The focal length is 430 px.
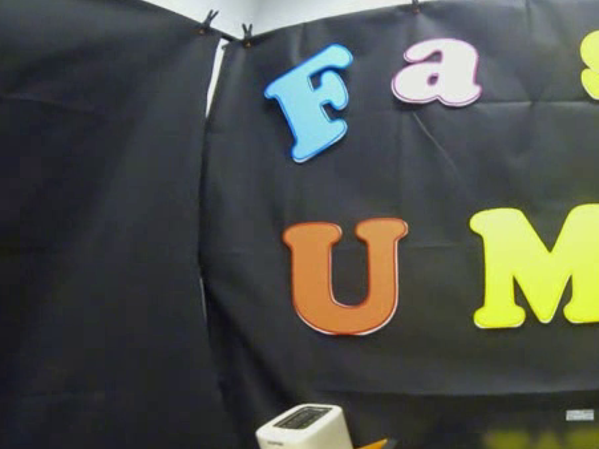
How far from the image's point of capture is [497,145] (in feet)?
2.694

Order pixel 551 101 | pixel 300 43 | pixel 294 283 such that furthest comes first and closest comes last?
pixel 300 43 > pixel 294 283 > pixel 551 101

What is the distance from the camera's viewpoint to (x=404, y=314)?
845 millimetres

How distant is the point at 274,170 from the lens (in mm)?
1094

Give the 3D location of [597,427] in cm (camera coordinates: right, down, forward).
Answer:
(39.2, 33.7, 42.7)

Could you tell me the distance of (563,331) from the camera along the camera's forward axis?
0.669 m

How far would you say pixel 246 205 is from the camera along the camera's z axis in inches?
41.97

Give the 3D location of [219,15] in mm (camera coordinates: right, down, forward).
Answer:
(-372, -793, 1316)

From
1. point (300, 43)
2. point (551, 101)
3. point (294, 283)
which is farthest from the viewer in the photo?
point (300, 43)

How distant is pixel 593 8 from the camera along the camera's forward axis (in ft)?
2.488

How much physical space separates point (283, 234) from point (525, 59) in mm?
739

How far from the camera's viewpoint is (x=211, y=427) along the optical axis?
975mm

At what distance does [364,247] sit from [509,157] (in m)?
0.384

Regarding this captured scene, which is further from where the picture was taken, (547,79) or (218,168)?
(218,168)

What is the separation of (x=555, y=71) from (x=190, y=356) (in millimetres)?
1149

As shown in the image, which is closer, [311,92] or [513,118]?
[513,118]

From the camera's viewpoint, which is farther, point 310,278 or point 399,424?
point 310,278

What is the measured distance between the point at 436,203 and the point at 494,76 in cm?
37.2

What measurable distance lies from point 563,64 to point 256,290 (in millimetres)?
927

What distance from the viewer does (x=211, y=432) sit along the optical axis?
0.969 m

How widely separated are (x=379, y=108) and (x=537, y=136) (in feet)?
1.263

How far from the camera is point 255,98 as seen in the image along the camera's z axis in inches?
46.27

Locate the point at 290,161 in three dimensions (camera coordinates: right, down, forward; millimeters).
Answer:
(-31, -178, 1086)
